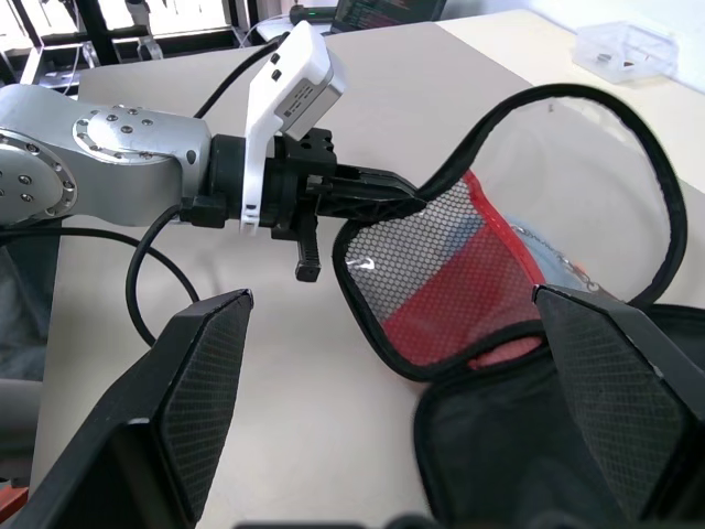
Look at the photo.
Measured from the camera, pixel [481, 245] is 28 cm away.
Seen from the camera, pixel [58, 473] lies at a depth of 5 cm.
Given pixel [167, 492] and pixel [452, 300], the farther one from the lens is pixel [452, 300].
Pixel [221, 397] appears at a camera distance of 8 cm.
